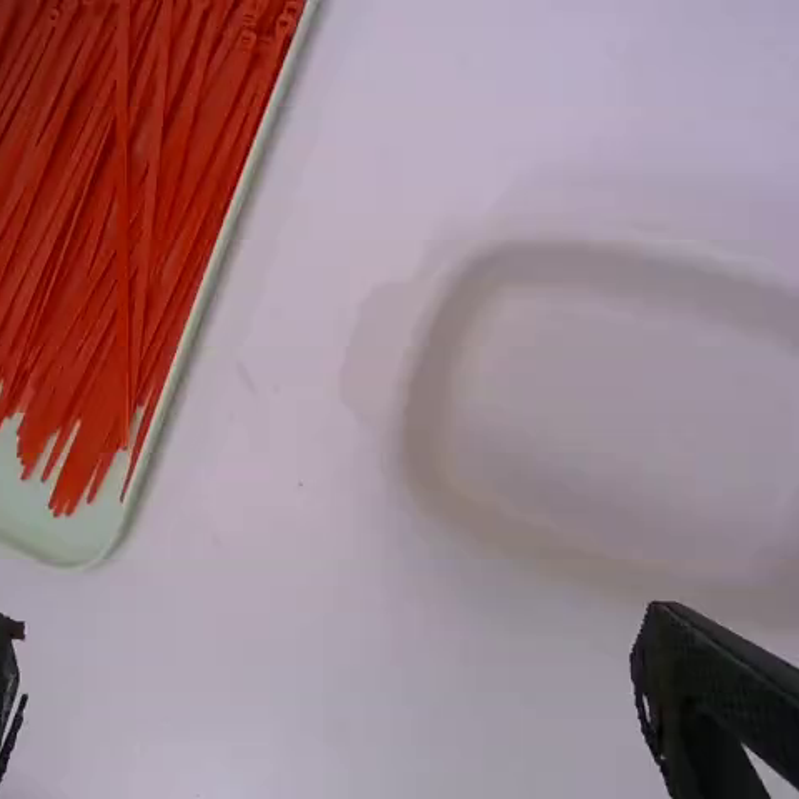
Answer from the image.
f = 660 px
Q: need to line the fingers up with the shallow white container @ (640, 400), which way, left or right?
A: Right.
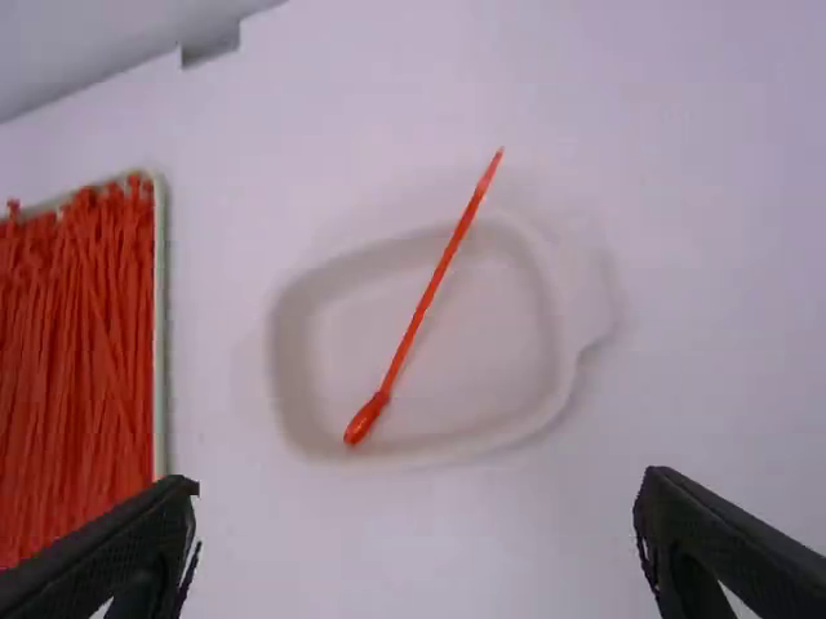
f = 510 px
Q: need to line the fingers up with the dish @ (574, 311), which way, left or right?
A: Right.
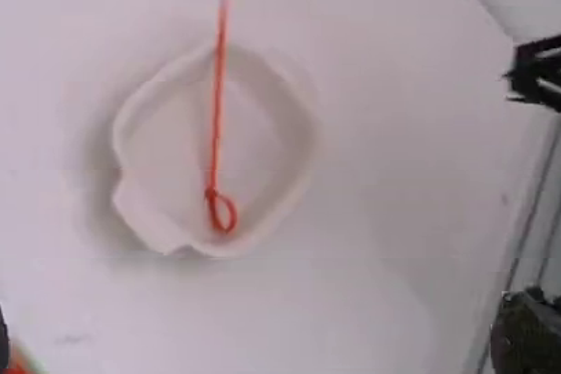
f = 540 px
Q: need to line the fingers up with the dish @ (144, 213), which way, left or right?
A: Left.
